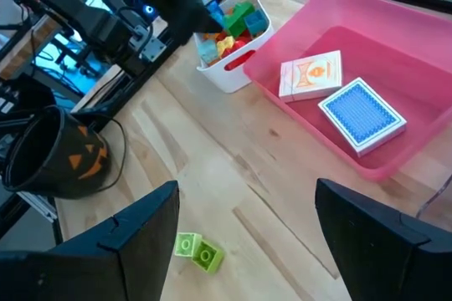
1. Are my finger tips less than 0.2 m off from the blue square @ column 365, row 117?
No.
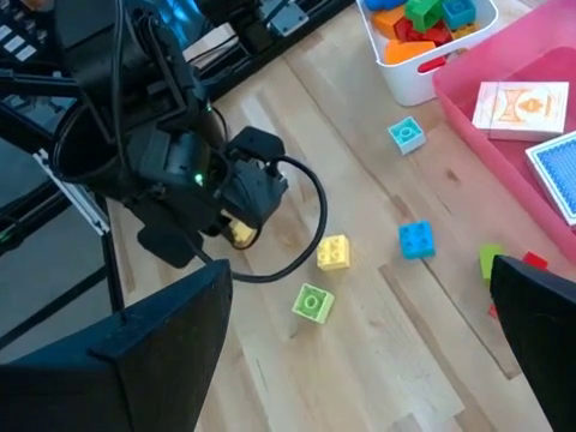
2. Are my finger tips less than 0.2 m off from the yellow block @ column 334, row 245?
No.
